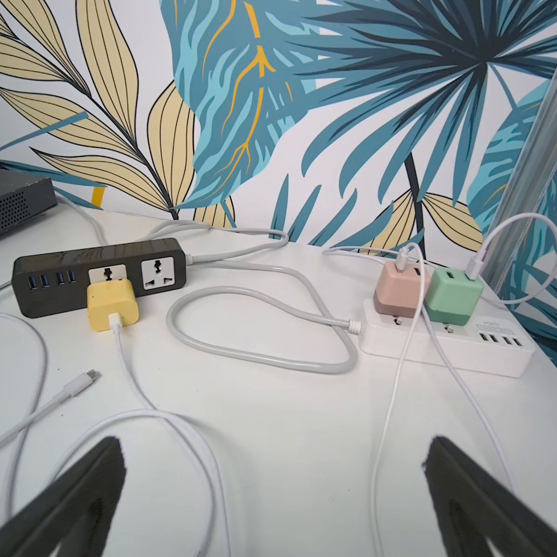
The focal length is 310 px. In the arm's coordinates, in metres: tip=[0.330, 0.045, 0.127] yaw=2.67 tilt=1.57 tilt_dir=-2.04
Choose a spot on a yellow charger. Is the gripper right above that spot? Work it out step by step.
Yellow charger: pixel (113, 299)
Going straight down, the gripper lands: below the image
Error right in the image: about -0.150 m
Error up in the image: about 0.194 m
Image right, in the arm's axes = (cos(yaw), sin(yaw)) = (cos(2.67), sin(2.67)) = (-0.891, 0.454)
Image up, in the arm's axes = (-sin(yaw), cos(yaw)) = (-0.454, -0.891)
Move = error right * image right + error up * image up = -0.150 * (-0.891, 0.454) + 0.194 * (-0.454, -0.891) = (0.046, -0.241) m
Target = tip + move = (0.330, 0.045) + (0.046, -0.241) = (0.376, -0.196) m
Length of the move = sqrt(0.046^2 + (-0.241)^2) = 0.245 m
Lined up (within 0.02 m)? 0.245 >= 0.02, so no
